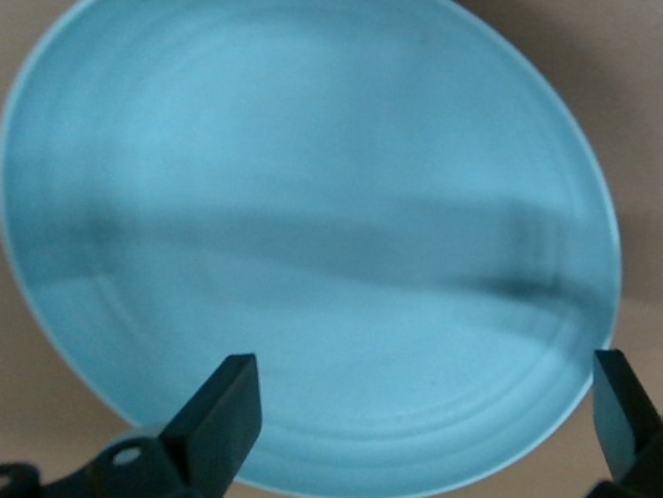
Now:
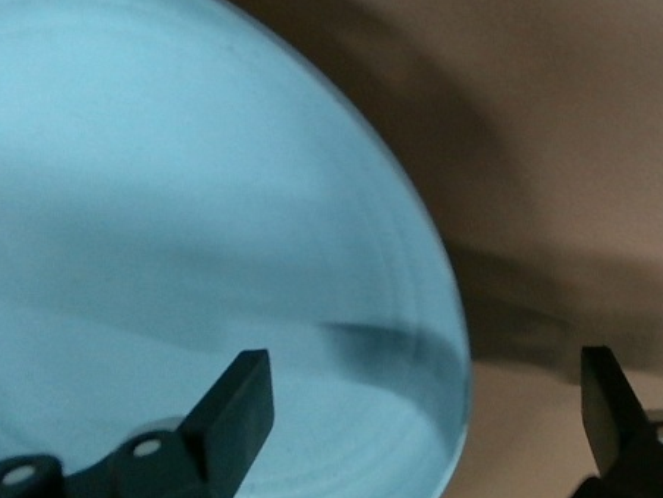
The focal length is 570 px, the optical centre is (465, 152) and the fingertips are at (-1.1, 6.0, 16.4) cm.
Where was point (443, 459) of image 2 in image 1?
[576, 380]
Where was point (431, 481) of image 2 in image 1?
[564, 399]
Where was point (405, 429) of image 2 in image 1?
[537, 357]
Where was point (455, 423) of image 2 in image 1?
[587, 349]
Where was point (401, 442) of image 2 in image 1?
[533, 369]
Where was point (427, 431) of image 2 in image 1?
[557, 358]
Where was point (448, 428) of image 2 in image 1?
[580, 353]
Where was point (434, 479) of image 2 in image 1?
[567, 398]
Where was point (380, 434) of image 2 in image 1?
[515, 362]
